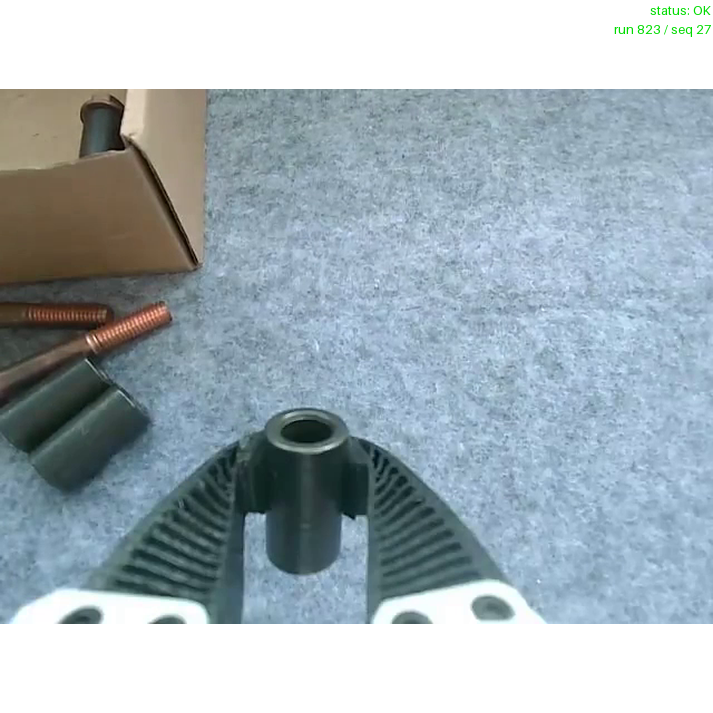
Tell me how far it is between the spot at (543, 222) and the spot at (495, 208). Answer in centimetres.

2.1 cm

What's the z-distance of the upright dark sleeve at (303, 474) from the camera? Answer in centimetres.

10.8 cm

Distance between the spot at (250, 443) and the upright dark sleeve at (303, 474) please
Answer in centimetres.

1.6 cm

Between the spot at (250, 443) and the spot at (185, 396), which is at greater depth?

the spot at (185, 396)

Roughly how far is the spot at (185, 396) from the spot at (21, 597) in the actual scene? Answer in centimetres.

8.1 cm

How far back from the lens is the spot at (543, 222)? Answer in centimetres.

21.3 cm

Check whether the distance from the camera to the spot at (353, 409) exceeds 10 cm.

yes

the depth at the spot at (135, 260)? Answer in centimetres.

19.1 cm

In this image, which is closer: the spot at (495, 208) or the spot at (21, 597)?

the spot at (21, 597)

